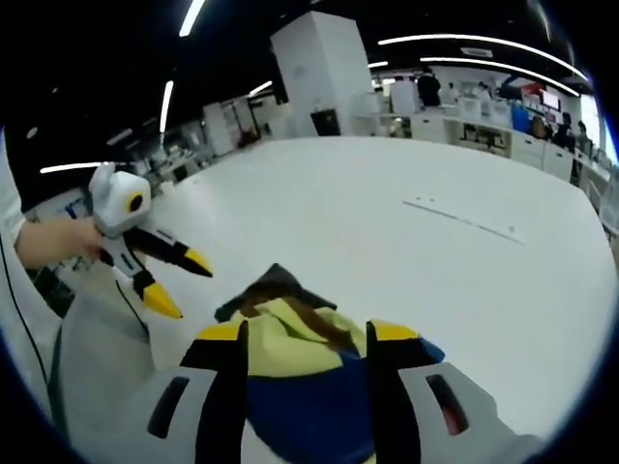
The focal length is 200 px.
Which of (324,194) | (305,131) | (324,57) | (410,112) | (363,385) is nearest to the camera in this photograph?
(363,385)

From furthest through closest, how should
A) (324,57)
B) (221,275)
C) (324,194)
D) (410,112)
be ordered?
1. (324,57)
2. (410,112)
3. (324,194)
4. (221,275)

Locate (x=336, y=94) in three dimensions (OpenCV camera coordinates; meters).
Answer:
(0.408, -1.884, 2.312)

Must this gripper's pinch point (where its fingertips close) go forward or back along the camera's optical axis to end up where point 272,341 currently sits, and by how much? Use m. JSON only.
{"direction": "forward", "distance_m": 0.026}

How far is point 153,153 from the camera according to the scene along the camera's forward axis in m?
4.399

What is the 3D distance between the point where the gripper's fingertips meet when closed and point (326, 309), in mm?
111

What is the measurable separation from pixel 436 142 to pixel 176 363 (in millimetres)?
2485

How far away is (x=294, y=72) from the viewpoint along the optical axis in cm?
251.7

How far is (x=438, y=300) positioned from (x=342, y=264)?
15.8 centimetres

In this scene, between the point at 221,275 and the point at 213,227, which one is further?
the point at 213,227

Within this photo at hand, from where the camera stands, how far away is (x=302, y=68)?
2.373 m

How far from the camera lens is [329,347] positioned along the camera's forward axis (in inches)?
7.91

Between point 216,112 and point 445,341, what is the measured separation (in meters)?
7.898

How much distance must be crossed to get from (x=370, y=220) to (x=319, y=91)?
288.6 centimetres

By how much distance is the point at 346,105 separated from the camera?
97.10 inches

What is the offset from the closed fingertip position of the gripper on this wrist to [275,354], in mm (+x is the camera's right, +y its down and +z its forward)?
(-36, 42, 16)

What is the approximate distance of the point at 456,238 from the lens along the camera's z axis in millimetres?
288

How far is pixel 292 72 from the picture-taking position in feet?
8.339

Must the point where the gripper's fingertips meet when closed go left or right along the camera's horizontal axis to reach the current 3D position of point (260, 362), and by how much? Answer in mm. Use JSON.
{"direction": "left", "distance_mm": 50}

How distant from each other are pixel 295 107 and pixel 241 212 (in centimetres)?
311.5

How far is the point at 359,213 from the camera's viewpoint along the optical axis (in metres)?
0.427

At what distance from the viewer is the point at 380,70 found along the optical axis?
550.9 cm

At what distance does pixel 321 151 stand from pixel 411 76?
4658mm

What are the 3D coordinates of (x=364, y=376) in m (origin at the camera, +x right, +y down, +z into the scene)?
(0.038, 0.094, 0.106)

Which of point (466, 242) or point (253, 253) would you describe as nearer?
point (466, 242)

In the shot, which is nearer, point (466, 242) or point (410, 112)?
point (466, 242)

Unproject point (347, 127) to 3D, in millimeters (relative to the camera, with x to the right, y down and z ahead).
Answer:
(592, -1506, 2610)
